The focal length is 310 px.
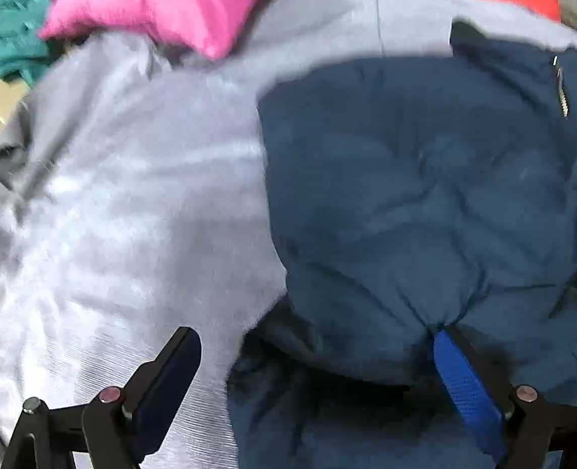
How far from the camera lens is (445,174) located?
121 mm

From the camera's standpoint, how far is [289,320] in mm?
120

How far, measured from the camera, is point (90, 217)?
22.0cm

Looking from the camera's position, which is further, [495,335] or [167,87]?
[167,87]

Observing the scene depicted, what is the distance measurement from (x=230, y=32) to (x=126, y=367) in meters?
0.307

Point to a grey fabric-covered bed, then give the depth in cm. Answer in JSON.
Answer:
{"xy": [123, 222], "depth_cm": 20.5}

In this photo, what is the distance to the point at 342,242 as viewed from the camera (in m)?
0.123

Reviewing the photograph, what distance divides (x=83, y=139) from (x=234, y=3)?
0.235 meters

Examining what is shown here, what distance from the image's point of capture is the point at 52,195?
0.879ft

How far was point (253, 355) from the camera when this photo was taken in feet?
0.427

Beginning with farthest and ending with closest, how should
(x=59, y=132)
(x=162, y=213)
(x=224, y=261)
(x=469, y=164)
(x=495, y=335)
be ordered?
1. (x=59, y=132)
2. (x=162, y=213)
3. (x=224, y=261)
4. (x=469, y=164)
5. (x=495, y=335)

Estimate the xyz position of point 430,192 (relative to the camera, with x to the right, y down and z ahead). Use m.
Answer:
(0.059, -0.018, 0.119)

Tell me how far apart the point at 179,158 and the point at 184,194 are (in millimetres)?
41

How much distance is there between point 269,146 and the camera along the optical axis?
0.165 meters

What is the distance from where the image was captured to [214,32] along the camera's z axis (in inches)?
10.18

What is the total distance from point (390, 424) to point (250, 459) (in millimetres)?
61

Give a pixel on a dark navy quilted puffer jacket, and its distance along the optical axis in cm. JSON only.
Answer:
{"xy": [465, 202], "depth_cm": 11.1}

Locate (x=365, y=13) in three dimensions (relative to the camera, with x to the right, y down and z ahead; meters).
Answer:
(0.095, -0.297, 0.325)

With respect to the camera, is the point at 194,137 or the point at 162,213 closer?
the point at 162,213
